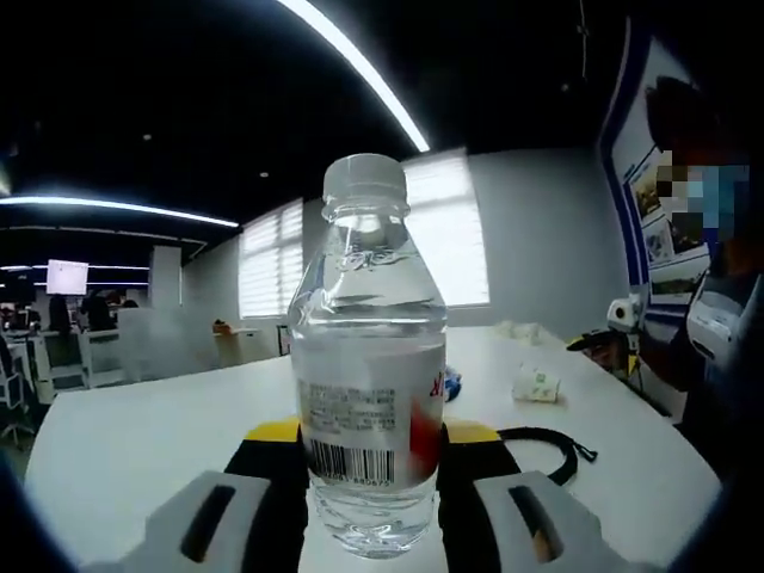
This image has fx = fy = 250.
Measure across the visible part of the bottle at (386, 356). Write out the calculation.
True span ≈ 5.1 cm
Endpoints: (291, 356), (444, 356)
Span in pixels = 444 - 291 = 153 px
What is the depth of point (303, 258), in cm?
336.3
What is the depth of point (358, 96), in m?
1.84
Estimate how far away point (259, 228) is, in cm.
393.2
